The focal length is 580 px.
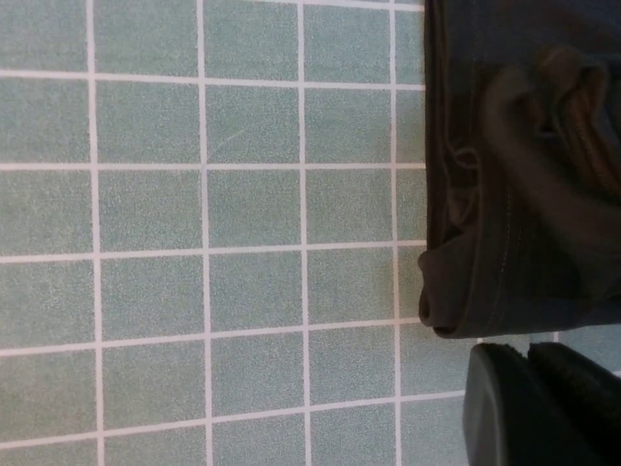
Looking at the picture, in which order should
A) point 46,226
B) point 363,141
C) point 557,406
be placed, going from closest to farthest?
point 557,406
point 46,226
point 363,141

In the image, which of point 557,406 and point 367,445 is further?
point 367,445

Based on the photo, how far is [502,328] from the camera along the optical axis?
0.943 ft

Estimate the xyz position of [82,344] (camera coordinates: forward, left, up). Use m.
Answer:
(0.253, 0.100, -0.049)

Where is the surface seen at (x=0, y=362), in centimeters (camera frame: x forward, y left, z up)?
(24.4, 13.0, -5.5)

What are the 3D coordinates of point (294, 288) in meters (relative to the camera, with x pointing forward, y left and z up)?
(0.280, 0.008, -0.027)

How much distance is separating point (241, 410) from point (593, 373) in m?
0.20

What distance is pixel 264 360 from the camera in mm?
276

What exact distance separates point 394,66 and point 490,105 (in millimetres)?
50

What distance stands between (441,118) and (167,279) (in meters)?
0.15

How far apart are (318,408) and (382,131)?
5.51 inches

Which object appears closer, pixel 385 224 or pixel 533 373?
pixel 533 373

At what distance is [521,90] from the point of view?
11.29 inches

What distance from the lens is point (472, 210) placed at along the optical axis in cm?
28.2

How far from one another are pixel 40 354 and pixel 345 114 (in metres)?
0.18

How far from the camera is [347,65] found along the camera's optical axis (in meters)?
0.28

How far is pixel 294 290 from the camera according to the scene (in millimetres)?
280

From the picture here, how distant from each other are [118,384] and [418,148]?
0.18 meters

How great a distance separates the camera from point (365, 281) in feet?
0.95

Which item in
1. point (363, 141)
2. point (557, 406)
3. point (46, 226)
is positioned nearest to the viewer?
point (557, 406)

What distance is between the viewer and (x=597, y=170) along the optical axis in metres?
0.29

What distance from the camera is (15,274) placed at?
245mm

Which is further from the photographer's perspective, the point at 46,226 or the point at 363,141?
the point at 363,141
